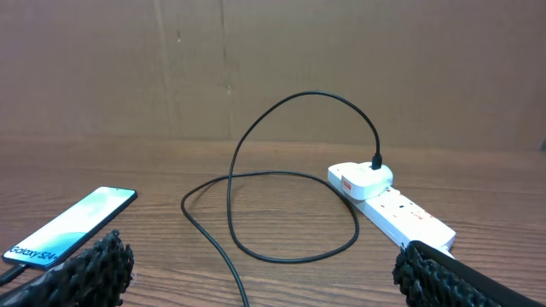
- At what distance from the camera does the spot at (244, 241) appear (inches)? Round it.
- 14in.
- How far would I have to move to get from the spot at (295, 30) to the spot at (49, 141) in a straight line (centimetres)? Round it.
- 64cm.
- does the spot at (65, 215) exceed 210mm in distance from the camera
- Yes.
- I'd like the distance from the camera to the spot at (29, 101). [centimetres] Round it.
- 68cm.
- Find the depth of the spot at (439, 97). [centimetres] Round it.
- 56cm.
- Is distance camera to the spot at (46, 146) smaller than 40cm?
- No.
